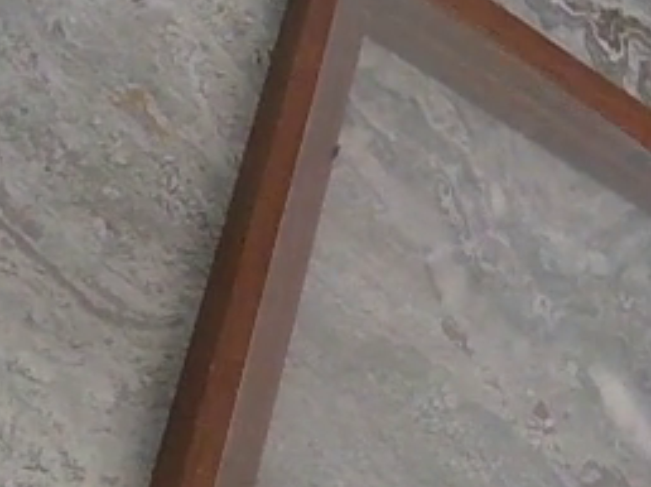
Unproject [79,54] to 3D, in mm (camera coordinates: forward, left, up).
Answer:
(222, 55, 42)

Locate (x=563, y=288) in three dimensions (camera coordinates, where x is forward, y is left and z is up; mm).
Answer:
(287, -68, -13)

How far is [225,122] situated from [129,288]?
52mm

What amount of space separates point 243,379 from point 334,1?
99 millimetres

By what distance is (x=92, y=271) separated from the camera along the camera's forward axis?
0.21 metres

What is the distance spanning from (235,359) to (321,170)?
57 millimetres

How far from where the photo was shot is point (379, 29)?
0.906 feet

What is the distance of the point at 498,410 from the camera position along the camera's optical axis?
25.8 cm

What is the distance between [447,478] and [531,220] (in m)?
0.08

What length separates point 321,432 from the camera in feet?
0.74

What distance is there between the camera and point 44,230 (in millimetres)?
203

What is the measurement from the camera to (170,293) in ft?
0.71

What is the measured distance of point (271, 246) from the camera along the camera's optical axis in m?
0.23

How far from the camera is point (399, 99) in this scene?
27.3 centimetres

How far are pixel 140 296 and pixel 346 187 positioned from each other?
66 millimetres

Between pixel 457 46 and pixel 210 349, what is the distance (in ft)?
0.42

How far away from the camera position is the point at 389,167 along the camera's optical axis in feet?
0.86

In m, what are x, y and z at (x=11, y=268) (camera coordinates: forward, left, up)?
(0.197, 0.063, -0.005)
